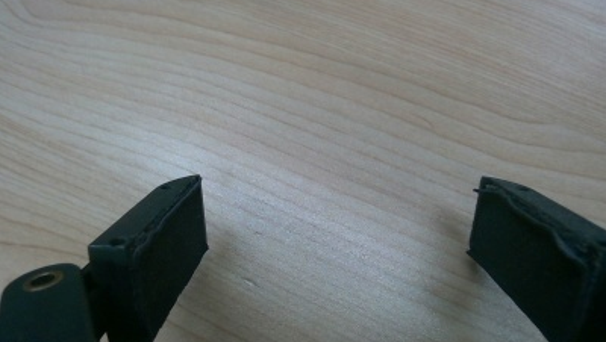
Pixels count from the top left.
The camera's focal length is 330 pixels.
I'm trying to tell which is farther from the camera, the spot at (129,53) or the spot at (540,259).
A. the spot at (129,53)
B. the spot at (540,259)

A

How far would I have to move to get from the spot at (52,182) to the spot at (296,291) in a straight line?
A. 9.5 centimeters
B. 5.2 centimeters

A

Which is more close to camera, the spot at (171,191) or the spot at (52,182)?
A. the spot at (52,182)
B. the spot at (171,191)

B

